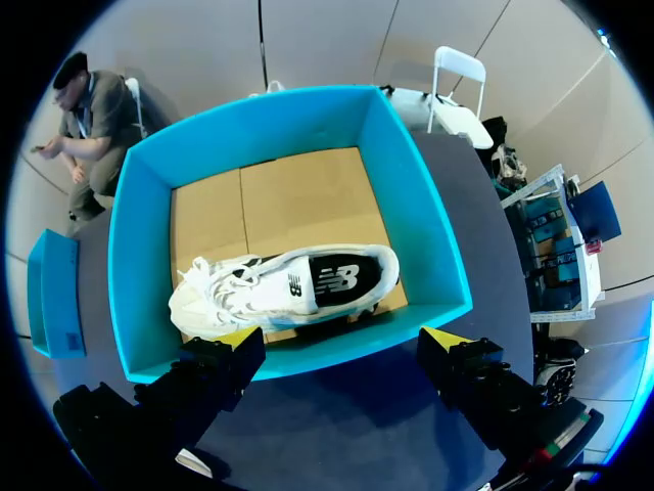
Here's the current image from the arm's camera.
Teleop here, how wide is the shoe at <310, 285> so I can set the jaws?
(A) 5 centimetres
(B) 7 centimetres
B
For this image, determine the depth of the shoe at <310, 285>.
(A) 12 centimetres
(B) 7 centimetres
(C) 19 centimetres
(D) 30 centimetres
C
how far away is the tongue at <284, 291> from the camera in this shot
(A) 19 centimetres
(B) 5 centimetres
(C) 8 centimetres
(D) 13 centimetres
A
